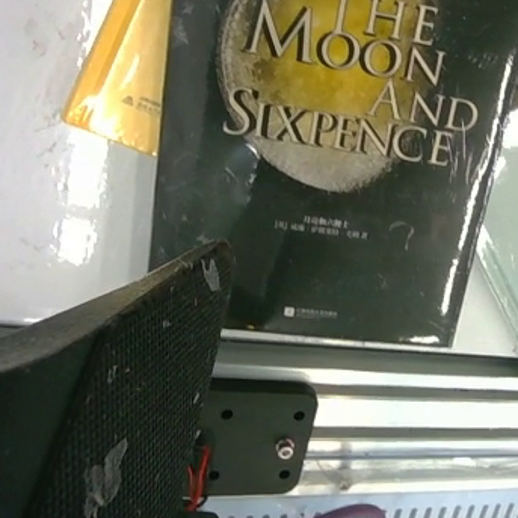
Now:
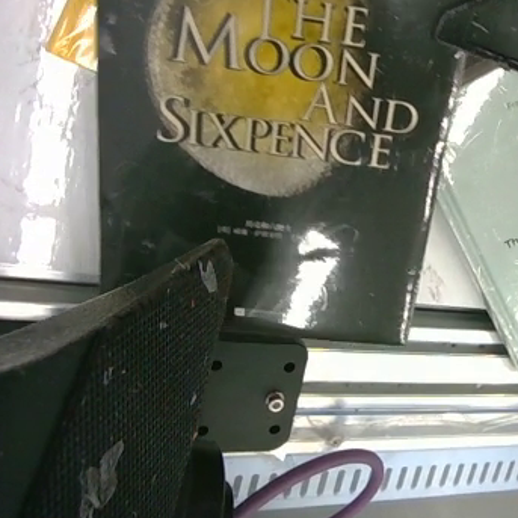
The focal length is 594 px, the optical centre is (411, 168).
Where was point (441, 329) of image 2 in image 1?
[459, 375]
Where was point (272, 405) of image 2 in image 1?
[282, 452]
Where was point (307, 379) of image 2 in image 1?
[317, 425]
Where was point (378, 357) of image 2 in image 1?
[388, 403]
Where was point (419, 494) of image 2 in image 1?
out of view
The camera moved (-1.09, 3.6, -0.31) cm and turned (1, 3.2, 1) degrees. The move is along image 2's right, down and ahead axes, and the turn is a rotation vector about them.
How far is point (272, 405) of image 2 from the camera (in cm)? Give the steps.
In image 1: (282, 452)
Lens distortion: small
With the camera's turn undone = (282, 452) rotated by (-1, -3.2, -1) degrees = (251, 471)
Disparity in y = 471 - 405 = 66 px
Pixels from centre = 471 - 168 = 303 px
Depth = (focal length * move down - pixels from centre * move ahead) / disparity = (594 * 3.6 - 303 * (-0.31)) / 66 = (2138.4 - (-93.93)) / 66 = 2232.33 / 66 = 33.8 cm
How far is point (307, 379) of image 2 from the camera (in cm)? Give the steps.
In image 1: (317, 425)
Lens distortion: small
With the camera's turn undone = (317, 425) rotated by (-1, -3.2, -1) degrees = (286, 442)
Disparity in y = 442 - 379 = 63 px
Pixels from centre = 442 - 168 = 274 px
Depth = (focal length * move down - pixels from centre * move ahead) / disparity = (594 * 3.6 - 274 * (-0.31)) / 63 = (2138.4 - (-84.94)) / 63 = 2223.34 / 63 = 35.3 cm
